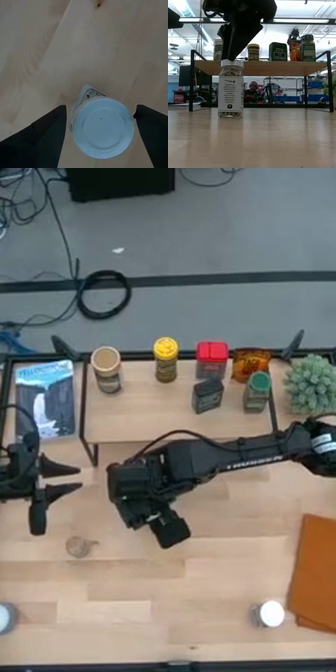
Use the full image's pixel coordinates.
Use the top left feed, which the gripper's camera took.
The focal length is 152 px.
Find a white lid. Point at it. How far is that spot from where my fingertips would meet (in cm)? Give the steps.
Where the fingertips would meet: at (102, 110), depth ≈ 10.9 cm
White lid: at (100, 127), depth ≈ 10.0 cm
Forward = object depth - fingertip depth = 10.0 - 10.9 = -0.9 cm
Right of the fingertips ≈ -0.2 cm
Down from the fingertips ≈ 1.0 cm
Straight-line distance = sqrt(forward^2 + right^2 + down^2) = sqrt((-0.9)^2 + (-0.2)^2 + 1.0^2) = 1.4 cm
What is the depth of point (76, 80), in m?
0.209
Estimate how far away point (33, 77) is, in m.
0.206
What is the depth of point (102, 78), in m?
0.211
